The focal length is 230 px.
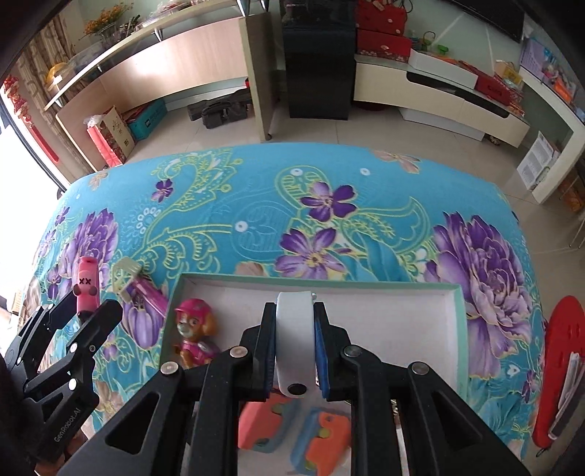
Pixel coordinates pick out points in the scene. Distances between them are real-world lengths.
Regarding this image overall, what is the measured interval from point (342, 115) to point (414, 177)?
0.99 m

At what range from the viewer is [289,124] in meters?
1.05

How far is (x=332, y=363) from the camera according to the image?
0.232ft

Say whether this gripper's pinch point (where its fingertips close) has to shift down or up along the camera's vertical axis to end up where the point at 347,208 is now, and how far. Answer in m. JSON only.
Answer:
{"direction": "up", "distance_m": 0.088}

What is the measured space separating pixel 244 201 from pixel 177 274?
123mm

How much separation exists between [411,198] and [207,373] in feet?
0.95

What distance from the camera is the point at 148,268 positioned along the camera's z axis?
25.3 cm

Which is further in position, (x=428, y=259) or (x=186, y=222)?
(x=186, y=222)

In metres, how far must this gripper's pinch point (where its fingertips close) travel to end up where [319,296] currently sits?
0.09

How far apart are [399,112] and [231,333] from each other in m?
1.50

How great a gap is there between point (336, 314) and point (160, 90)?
1627 millimetres

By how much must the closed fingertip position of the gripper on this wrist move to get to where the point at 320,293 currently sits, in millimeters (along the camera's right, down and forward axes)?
(27, 4, 87)

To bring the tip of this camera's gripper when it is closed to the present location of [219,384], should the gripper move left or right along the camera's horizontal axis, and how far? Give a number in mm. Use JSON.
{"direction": "left", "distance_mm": 23}

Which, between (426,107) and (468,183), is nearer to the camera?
(468,183)

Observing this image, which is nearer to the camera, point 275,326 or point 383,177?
point 275,326

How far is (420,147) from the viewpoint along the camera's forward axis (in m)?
0.94

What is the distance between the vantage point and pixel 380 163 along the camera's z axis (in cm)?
28.4

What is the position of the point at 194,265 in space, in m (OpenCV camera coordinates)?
(-0.115, 0.016, 0.249)

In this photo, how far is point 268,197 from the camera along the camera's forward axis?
0.28m

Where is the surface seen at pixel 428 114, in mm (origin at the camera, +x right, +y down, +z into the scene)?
(806, -807, 951)

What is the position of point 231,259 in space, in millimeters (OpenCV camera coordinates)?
(-68, 9, 247)

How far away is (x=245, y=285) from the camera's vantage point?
220 mm

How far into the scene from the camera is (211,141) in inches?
40.99

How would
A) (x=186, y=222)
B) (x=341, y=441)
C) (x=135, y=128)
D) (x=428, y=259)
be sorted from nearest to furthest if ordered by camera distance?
(x=341, y=441) < (x=428, y=259) < (x=186, y=222) < (x=135, y=128)

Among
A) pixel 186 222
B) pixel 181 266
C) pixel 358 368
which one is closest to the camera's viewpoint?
pixel 358 368

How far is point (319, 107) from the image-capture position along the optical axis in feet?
3.27

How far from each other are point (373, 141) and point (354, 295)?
1.01 metres
